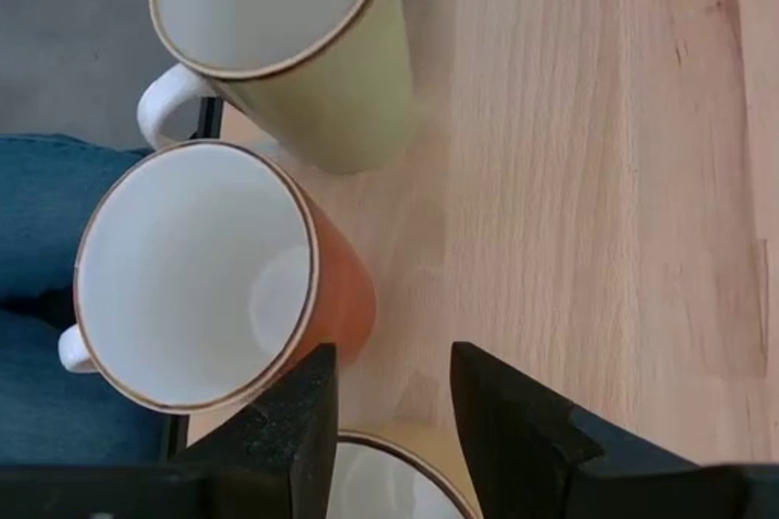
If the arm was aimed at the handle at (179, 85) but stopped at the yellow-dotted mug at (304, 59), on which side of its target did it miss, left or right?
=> right
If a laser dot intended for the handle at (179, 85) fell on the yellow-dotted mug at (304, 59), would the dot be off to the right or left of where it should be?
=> right
